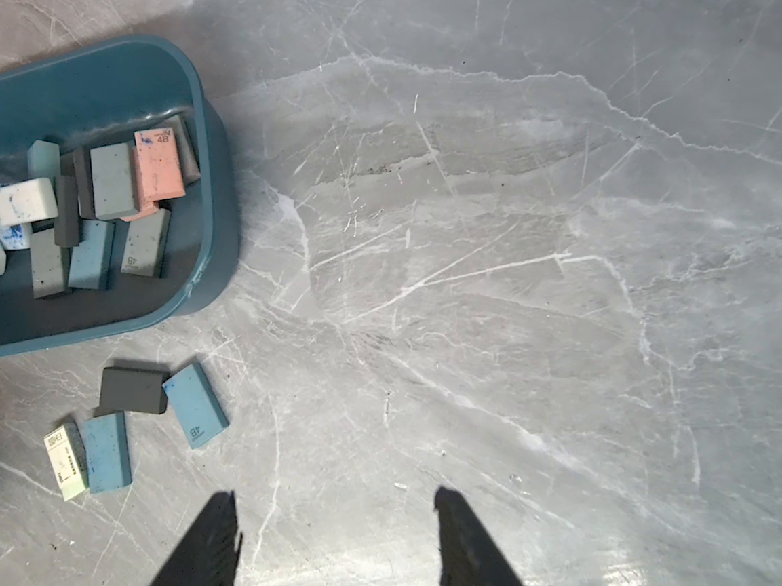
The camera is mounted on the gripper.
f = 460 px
> Compute the distance along the gripper's forward axis from the finger tips to the plain blue eraser at (190, 395). Answer in centimeters.
Estimated 16.1 cm.
> Relative to my fingertips, how far to the side is the black eraser at (131, 387)? Answer in centimeters.
Estimate: 13.7 cm left.
> Side offset from my fingertips to the plain blue eraser at (190, 395)? Answer in centimeters.
Something like 9.5 cm left.
